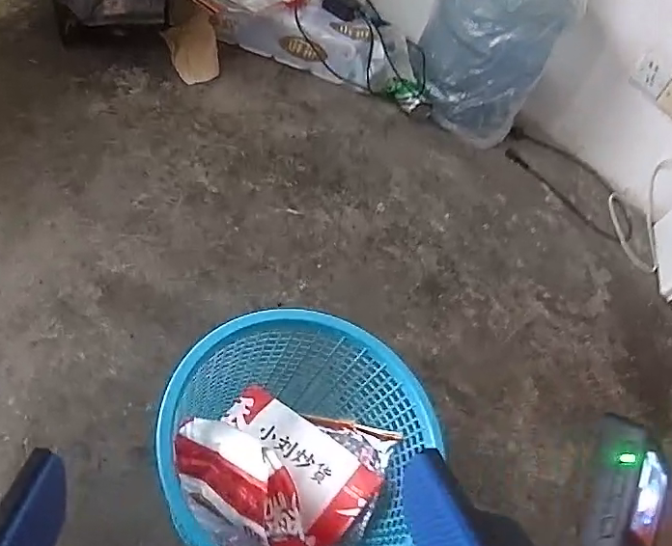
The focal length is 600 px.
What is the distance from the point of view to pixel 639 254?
129.9 cm

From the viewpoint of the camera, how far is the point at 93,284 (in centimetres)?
69.7

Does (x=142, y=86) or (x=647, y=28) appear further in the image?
(x=647, y=28)

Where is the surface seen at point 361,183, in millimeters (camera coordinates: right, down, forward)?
(45, -150, 1001)

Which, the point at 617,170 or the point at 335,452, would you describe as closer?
the point at 335,452

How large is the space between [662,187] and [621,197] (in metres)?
0.120

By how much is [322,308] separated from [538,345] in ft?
1.316

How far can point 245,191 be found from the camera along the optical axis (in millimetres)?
884

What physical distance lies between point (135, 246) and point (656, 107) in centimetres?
120.5

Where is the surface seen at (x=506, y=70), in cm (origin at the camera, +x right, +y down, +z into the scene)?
(34.7, -39.8, 109.9)

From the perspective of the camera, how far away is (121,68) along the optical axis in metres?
0.937

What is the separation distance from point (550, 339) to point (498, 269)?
15.2 cm

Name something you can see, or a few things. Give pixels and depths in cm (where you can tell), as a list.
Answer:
- empty water bottle [498, 24]
- snack bag [295, 468]: 52.4 cm

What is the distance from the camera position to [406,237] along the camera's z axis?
0.972 m

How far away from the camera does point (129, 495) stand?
578 mm

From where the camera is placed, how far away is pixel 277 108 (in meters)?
1.026

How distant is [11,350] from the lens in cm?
60.6
